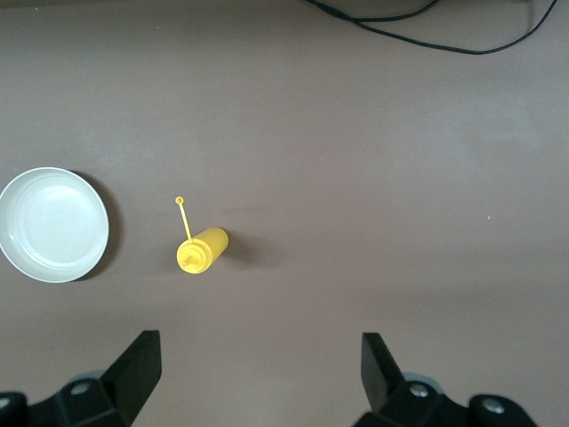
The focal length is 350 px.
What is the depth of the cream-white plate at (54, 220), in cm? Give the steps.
Actual size ≈ 19.8 cm
Edges: (54, 168), (54, 282)
Size in the image = 282 − 168 = 114 px
Distance from the camera = focal length × actual size / size in the image = 350 × 19.8 / 114 = 60.8 cm
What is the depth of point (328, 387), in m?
0.616
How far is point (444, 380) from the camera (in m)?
0.608
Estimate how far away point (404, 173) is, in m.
0.576
